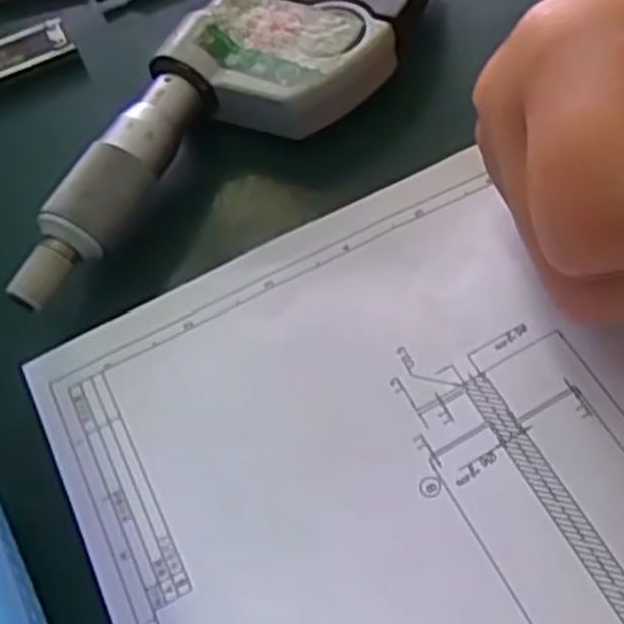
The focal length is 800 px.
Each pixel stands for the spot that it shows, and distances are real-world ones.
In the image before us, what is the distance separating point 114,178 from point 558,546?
0.14 m

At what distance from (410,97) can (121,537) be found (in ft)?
0.53

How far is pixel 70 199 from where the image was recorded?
20.4 cm

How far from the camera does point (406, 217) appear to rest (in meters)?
0.21

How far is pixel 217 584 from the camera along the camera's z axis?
6.64 inches

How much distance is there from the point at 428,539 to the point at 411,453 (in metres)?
0.02

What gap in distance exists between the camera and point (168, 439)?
0.19 m

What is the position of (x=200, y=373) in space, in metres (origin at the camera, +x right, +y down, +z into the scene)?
(-0.025, 0.014, 0.194)

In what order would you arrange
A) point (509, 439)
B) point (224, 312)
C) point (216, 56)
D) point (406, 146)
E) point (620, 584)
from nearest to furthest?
point (620, 584)
point (509, 439)
point (224, 312)
point (216, 56)
point (406, 146)

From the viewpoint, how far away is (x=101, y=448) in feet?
0.62

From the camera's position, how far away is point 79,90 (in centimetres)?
26.6

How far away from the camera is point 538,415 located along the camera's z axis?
172mm

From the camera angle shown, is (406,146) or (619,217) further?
(406,146)

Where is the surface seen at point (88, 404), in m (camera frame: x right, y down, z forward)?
(-0.050, 0.021, 0.195)

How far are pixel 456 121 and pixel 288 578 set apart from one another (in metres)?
0.16

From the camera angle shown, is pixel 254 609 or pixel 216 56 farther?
pixel 216 56

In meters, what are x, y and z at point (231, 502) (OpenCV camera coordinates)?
(-0.016, 0.041, 0.177)

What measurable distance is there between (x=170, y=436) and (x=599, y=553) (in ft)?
0.32

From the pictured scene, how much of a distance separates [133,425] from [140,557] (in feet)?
0.10

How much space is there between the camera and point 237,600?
6.54 inches

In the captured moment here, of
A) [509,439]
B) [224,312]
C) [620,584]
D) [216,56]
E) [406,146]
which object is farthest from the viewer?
[406,146]

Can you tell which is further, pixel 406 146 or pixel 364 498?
pixel 406 146

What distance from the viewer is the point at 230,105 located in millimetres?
225
